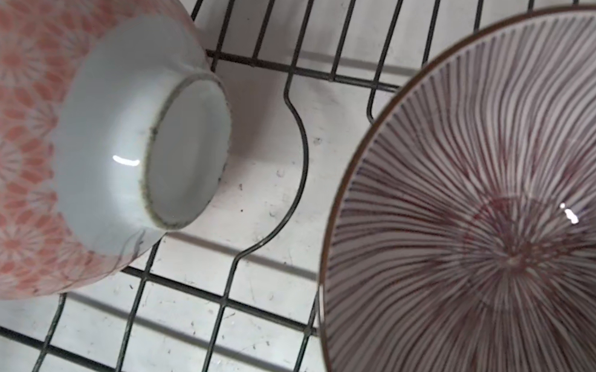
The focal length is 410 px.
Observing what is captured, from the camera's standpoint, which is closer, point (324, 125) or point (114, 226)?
point (114, 226)

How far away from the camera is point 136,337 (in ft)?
0.646

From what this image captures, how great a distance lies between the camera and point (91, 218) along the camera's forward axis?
11.6 cm

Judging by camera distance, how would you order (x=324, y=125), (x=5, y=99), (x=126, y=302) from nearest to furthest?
1. (x=5, y=99)
2. (x=324, y=125)
3. (x=126, y=302)

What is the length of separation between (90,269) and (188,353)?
77 mm

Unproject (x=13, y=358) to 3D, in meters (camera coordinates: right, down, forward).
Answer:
(-0.123, 0.073, 0.219)

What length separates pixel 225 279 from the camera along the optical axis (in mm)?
186

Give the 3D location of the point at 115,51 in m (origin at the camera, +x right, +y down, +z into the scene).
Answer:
(-0.043, -0.031, 0.113)

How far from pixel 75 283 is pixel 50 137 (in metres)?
0.042

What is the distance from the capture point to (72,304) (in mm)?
211

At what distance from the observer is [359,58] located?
17.2 cm

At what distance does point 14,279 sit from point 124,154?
0.037m

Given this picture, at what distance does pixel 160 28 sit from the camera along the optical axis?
126 mm

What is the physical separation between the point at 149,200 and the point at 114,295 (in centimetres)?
10.1

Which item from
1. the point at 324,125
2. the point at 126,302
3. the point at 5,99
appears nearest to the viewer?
the point at 5,99

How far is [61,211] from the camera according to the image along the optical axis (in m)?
0.111

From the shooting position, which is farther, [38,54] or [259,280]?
[259,280]

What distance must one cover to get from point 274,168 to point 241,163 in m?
0.016

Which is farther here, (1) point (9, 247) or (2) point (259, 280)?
(2) point (259, 280)

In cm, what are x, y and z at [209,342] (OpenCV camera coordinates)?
(-3.4, 6.1, 18.5)

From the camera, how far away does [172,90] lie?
0.120 meters

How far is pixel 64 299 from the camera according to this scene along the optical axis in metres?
0.211

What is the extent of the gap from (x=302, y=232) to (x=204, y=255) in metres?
0.045
